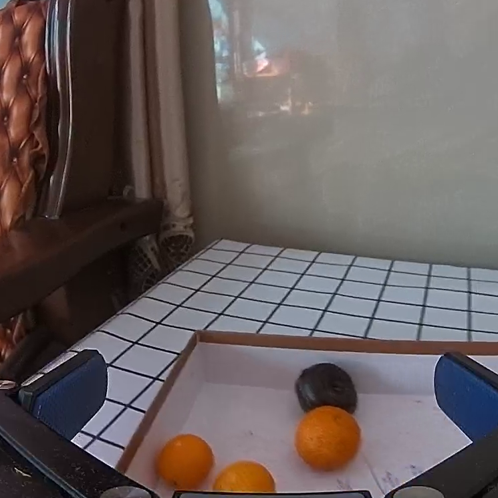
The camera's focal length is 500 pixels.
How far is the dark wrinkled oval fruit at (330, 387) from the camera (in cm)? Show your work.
Real span ≈ 4.1 cm
Opposite edges: (294, 386), (355, 388)
Span in the image = √((355 − 294)² + (388 − 386)²) = 61 px
Depth = focal length × real span / span in the image = 500 × 4.1 / 61 = 33.6 cm
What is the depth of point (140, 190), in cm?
68.6
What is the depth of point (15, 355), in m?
0.522
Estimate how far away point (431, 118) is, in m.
0.587
